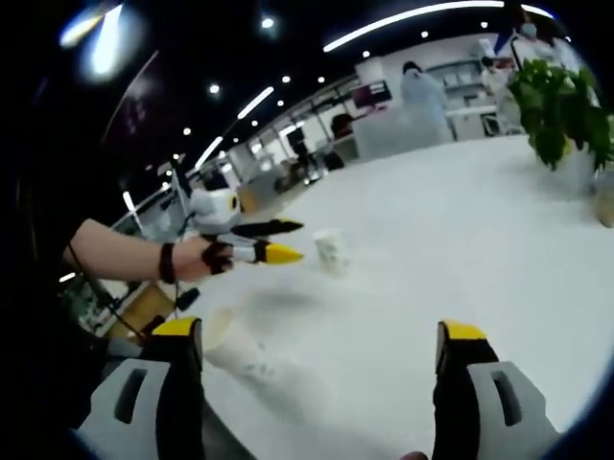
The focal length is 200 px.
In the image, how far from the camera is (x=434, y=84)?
1.534 m

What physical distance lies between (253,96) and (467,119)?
414.4 centimetres

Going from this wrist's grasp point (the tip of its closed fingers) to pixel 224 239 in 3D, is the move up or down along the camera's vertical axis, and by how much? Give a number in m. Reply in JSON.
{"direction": "up", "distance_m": 0.046}

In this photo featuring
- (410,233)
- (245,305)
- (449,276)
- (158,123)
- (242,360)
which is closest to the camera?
(242,360)

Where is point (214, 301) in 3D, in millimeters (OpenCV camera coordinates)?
(-281, 186, 481)

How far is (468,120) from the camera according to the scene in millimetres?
1716

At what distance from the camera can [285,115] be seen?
506.2 centimetres

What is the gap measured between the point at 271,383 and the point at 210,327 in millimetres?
111

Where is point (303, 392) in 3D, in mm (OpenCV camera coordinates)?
(-17, 190, 188)

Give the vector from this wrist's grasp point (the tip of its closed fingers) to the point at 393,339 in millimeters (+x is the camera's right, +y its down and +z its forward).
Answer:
(79, 71, 78)

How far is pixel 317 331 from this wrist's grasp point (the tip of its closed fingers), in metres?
0.168

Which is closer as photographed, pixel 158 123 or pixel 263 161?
pixel 158 123

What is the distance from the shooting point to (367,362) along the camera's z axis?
19.4cm

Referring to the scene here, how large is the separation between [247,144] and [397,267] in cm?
595.5

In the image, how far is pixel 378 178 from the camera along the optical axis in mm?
756

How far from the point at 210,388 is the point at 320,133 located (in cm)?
577.4

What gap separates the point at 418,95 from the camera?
168.5 cm

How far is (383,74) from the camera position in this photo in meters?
3.515

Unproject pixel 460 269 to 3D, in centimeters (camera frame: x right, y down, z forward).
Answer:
(20.5, 5.3, 23.7)

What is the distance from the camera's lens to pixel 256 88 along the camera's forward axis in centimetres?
338.4

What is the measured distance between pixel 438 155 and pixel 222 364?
36.81 inches

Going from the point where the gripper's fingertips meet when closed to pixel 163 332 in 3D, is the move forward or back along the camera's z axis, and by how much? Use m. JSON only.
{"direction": "back", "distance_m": 0.061}

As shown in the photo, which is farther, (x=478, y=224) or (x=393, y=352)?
(x=478, y=224)

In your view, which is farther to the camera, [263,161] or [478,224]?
[263,161]

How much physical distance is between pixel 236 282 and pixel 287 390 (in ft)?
1.245

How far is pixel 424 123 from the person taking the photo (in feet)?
2.810

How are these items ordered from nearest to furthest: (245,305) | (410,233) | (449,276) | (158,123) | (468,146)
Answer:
1. (449,276)
2. (410,233)
3. (245,305)
4. (468,146)
5. (158,123)
